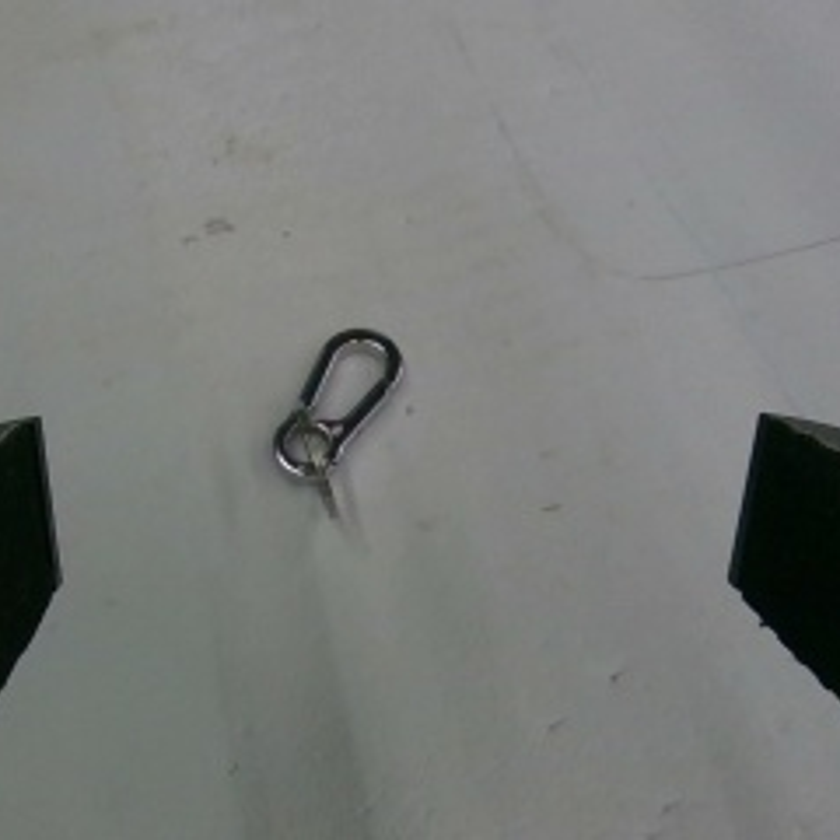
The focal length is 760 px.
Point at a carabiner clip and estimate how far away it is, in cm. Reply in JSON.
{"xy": [341, 428], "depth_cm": 20.1}
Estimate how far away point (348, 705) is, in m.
0.176
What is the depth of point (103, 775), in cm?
17.0
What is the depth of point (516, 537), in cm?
19.2
